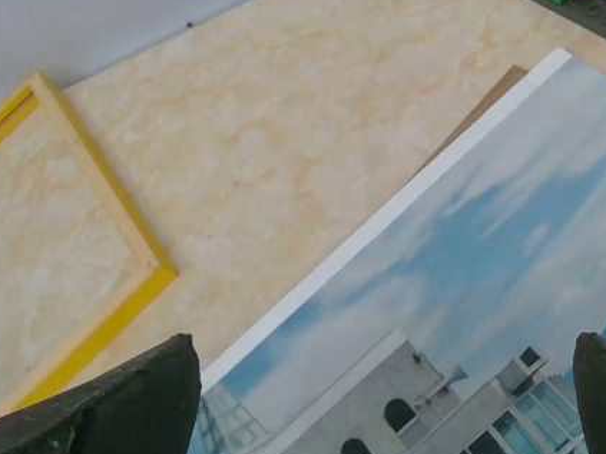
In this image, is the spot at [503, 423] over 10 cm away from the camera? Yes or no? Answer: Yes
Depth-wise, the spot at [576, 436] or the spot at [467, 271]: which comes first? Reply in plain English. Answer: The spot at [576, 436], by the look of it.
Depth estimate for the spot at [294, 65], please. In cm, please. Reply in plain English. Answer: 54.1 cm, roughly.
What depth does the camera see the spot at [3, 32] at, in cm? Reply in plain English. Answer: 66.7 cm or so.
20 cm: is the spot at [421, 291] farther than that from the camera? Yes or no? Answer: Yes
